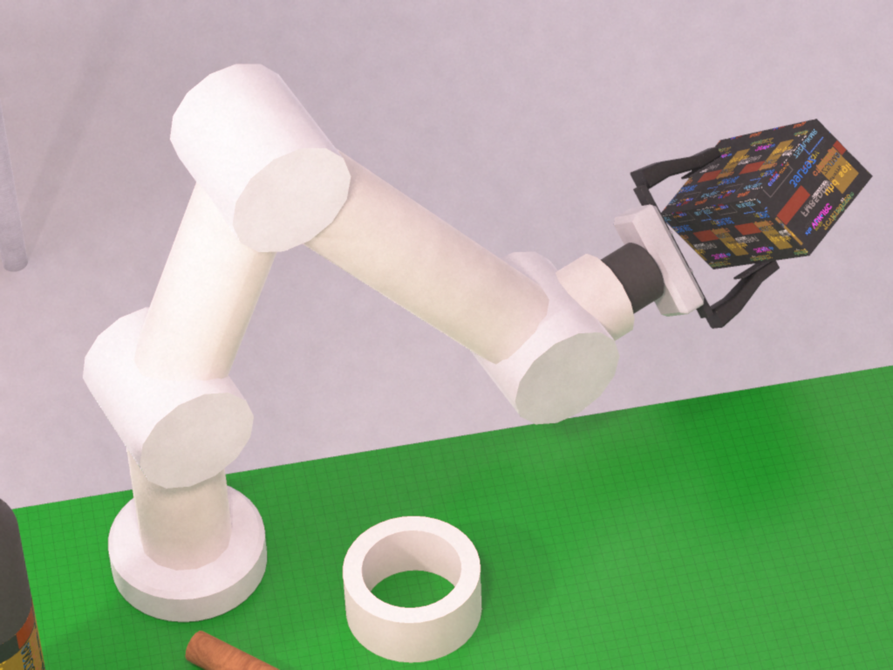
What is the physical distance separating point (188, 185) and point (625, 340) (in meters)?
0.541

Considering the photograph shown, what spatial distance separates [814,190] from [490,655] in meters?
0.438

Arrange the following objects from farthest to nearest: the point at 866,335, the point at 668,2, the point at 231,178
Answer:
the point at 668,2, the point at 866,335, the point at 231,178

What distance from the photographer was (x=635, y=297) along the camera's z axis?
2.661 metres

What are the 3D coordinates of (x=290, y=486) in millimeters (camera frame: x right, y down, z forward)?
(-124, 120, 2720)

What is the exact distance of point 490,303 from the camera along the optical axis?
2.557 m

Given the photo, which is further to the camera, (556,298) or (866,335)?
(866,335)

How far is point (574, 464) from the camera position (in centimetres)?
272.7

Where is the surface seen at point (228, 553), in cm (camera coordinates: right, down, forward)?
(-16.8, 16.8, 262.9)

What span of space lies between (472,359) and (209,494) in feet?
3.583

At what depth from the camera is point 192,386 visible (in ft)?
8.115

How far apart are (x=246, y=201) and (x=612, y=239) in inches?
56.47

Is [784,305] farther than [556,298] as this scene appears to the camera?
Yes

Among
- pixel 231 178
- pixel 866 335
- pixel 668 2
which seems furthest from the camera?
pixel 668 2

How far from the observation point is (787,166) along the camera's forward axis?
264.6 centimetres

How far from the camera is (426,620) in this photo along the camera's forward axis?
256.2 centimetres

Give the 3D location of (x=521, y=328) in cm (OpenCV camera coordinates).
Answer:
(5.6, -0.5, 258.8)

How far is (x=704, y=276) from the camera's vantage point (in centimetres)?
371.3

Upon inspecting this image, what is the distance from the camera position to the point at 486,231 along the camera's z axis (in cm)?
377.1

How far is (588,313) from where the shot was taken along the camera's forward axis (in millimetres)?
2627

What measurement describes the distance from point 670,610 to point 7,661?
1.699 ft

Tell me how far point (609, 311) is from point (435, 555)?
23.1cm
